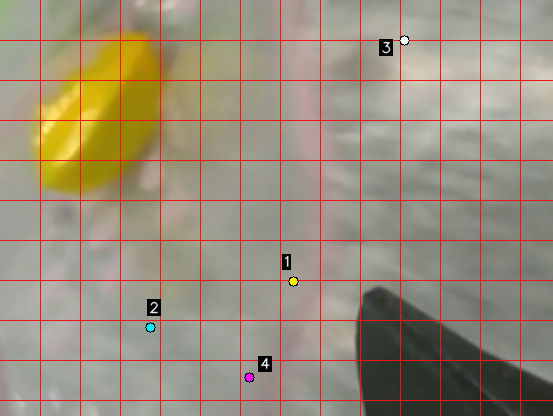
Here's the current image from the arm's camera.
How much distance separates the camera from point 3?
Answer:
roughly 327 mm
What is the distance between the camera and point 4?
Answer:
roughly 373 mm
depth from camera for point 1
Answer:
roughly 359 mm
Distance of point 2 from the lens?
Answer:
roughly 411 mm
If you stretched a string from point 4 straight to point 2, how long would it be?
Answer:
roughly 68 mm
